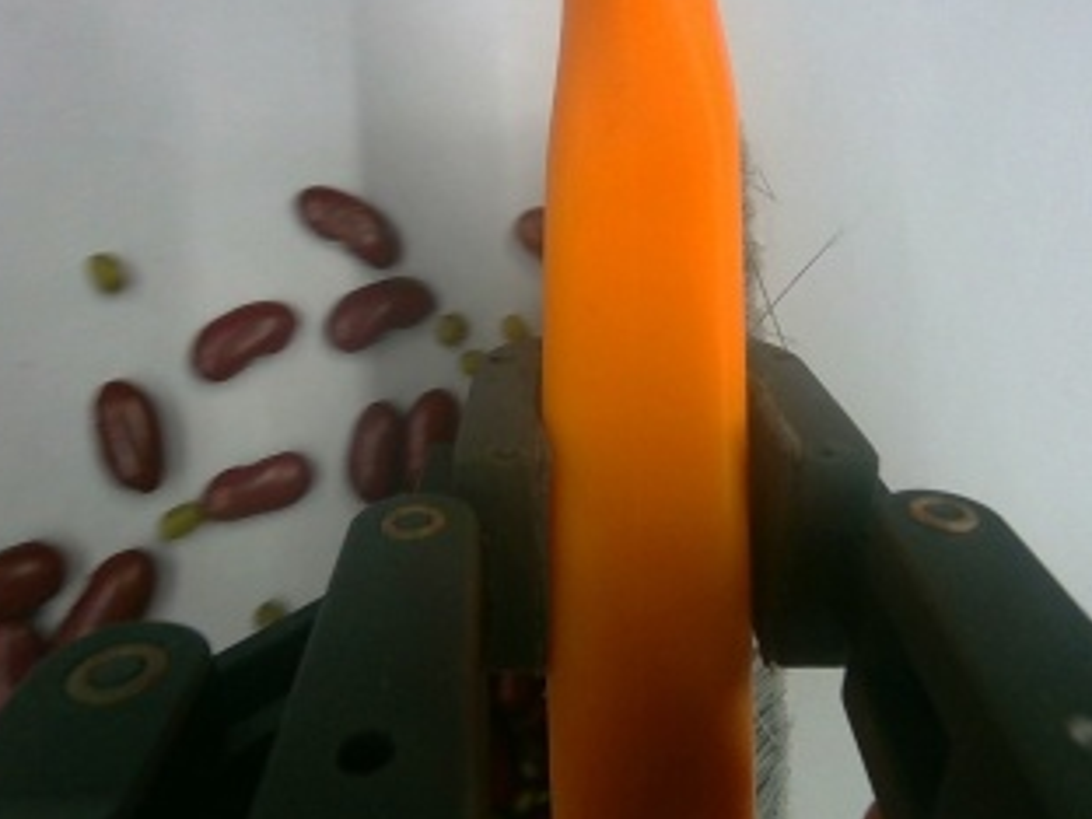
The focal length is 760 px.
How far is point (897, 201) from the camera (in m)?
0.166
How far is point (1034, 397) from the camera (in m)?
0.181
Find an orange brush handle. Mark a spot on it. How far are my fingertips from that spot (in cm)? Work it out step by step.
Where the fingertips would meet: pixel (636, 457), depth ≈ 11.2 cm
Orange brush handle: pixel (645, 323), depth ≈ 7.0 cm
Forward = object depth - fingertip depth = 7.0 - 11.2 = -4.2 cm
Right of the fingertips ≈ -0.2 cm
Down from the fingertips ≈ -1.5 cm
Distance = √(forward² + right² + down²) = √((-4.2)² + (-0.2)² + (-1.5)²) = 4.5 cm
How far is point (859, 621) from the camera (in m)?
0.072
